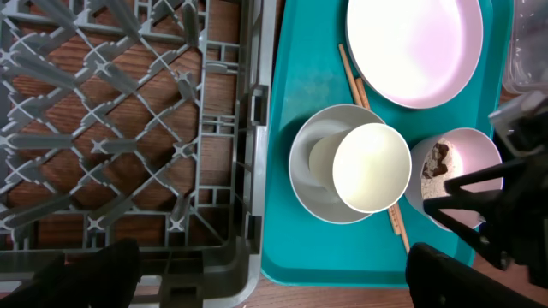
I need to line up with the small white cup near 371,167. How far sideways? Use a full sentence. The side-to-side move that centers the gripper on the small white cup near 371,167 is 8.4 cm to the right.
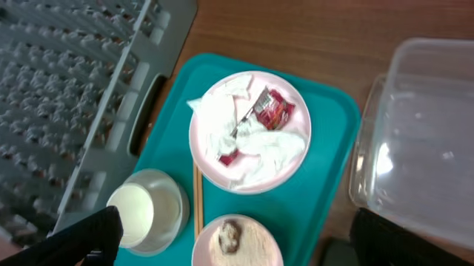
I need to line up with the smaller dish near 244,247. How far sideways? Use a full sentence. The side-to-side move that centers the gripper on the smaller dish near 244,247 is 1.2 cm to the right.
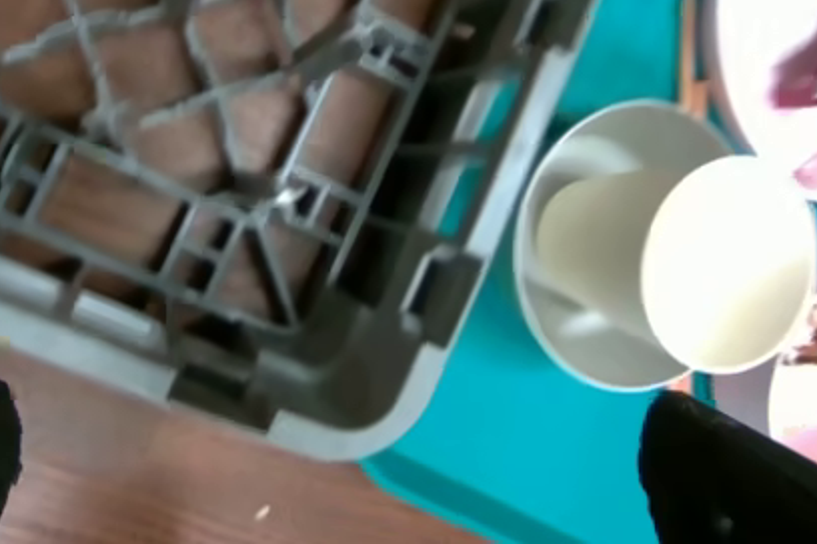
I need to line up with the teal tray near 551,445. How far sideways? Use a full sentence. The side-to-side move that centers the gripper on the teal tray near 551,445 is 10.7 cm to the right.
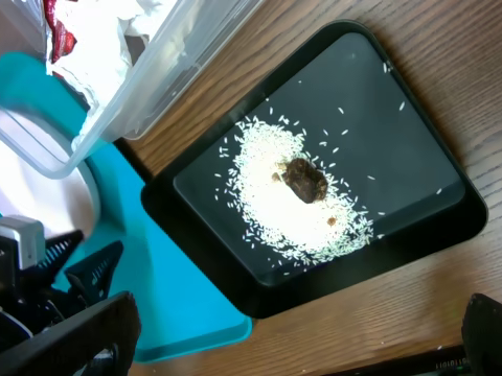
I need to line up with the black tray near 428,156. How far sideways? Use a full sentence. The side-to-side move that centers the gripper on the black tray near 428,156 is 10.3 cm to the right.
